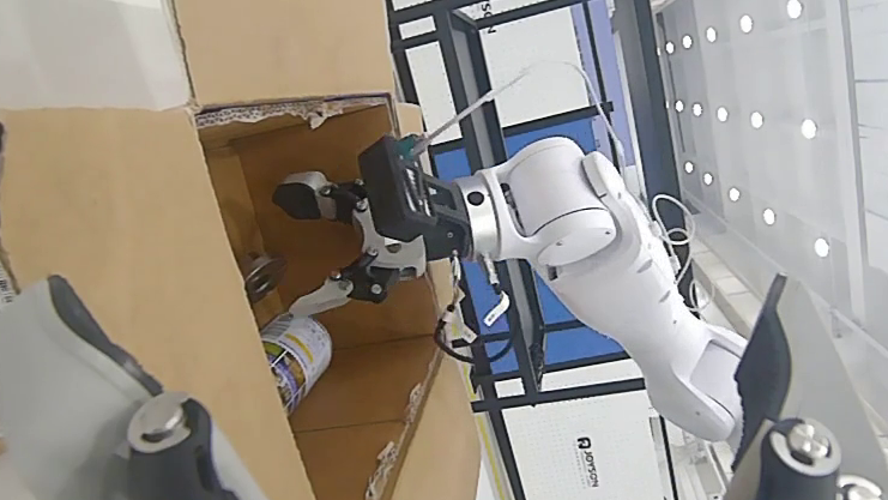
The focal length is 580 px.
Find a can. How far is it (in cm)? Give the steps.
Position in the image: (296, 345)
Endpoints: (287, 314), (311, 386)
Size in pixels = √((311 - 287)² + (386 - 314)²) = 76 px
Real size ≈ 6.2 cm
Distance from the camera = focal length · real size / size in pixels = 580 · 6.2 / 76 = 47.3 cm
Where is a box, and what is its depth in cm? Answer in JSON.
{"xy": [318, 82], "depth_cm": 31.1}
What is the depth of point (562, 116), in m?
3.112
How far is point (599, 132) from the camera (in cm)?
313.6
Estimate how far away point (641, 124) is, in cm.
112.0
